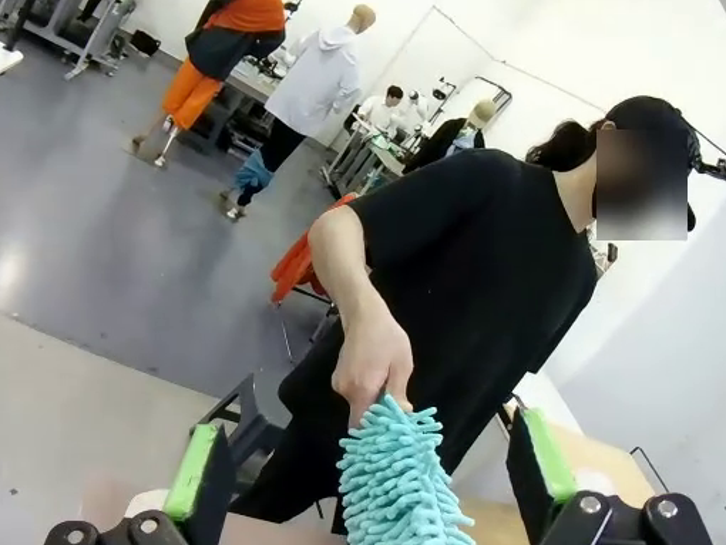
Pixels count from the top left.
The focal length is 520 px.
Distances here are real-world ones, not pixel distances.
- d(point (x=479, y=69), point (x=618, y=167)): 631 cm
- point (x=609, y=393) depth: 234 cm
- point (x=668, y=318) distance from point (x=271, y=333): 197 cm
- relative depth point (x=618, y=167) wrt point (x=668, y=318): -138 cm
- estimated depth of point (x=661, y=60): 397 cm
